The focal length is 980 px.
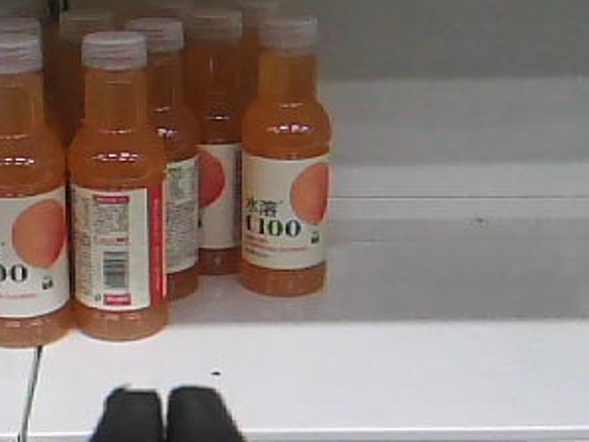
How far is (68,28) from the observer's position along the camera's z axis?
0.672 m

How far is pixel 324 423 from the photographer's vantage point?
564mm

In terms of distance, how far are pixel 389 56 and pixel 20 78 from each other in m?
0.369

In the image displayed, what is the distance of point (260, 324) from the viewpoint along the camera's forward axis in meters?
0.676

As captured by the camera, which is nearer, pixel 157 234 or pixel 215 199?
pixel 157 234

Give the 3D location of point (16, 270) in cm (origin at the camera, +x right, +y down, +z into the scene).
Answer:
(-17.5, 3.2, 60.4)

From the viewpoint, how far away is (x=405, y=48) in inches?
33.36

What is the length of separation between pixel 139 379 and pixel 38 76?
0.196m

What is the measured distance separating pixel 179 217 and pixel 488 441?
25.2 centimetres

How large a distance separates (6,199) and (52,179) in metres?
0.031

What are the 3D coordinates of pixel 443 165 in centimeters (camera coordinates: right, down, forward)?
(12.8, -4.9, 88.5)

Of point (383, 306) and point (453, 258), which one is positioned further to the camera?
point (453, 258)

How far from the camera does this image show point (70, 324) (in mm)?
645

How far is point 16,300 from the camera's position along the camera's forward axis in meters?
0.612

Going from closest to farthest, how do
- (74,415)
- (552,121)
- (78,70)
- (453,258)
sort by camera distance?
1. (74,415)
2. (78,70)
3. (453,258)
4. (552,121)

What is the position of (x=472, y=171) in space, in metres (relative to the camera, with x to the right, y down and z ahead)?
(0.154, -0.044, 0.890)

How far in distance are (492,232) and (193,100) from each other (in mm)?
303

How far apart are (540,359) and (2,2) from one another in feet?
1.614

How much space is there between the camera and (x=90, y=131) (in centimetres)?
60.7

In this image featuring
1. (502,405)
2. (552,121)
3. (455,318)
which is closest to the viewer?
(502,405)

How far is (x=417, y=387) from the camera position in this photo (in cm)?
60.9

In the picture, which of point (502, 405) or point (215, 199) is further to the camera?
point (215, 199)

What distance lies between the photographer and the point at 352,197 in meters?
0.884
